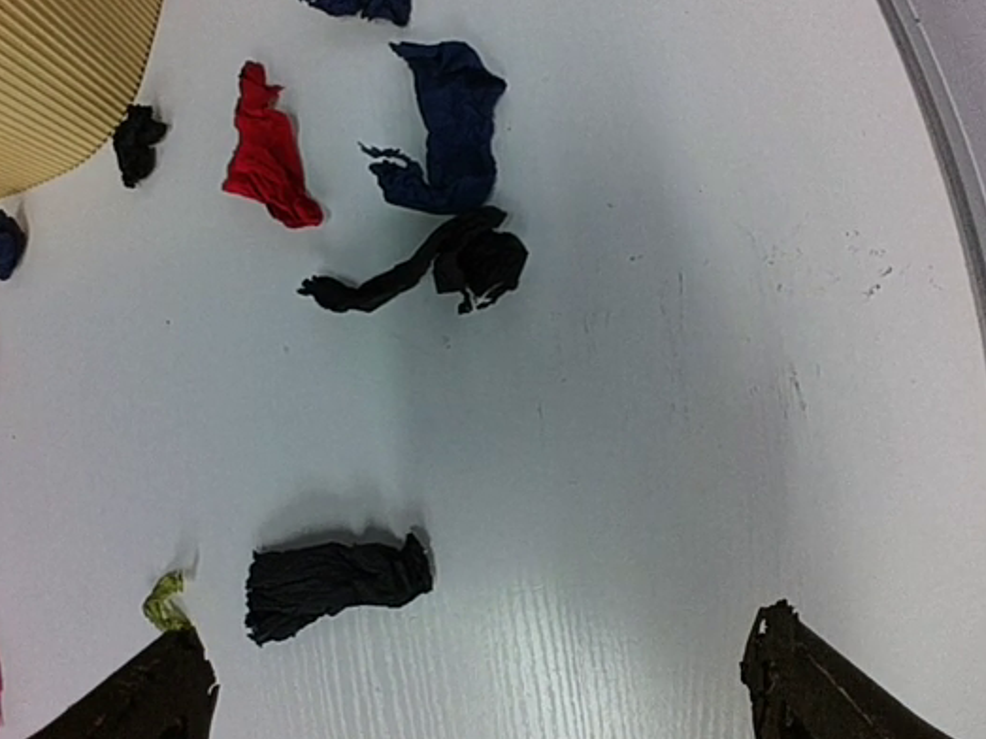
- the yellow bin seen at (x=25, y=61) left/right from fingers: 8.3 in to the left.
- sideways alignment to the black scrap: 2.2 in to the left.
- the yellow bin depth estimate: 9.1 in.
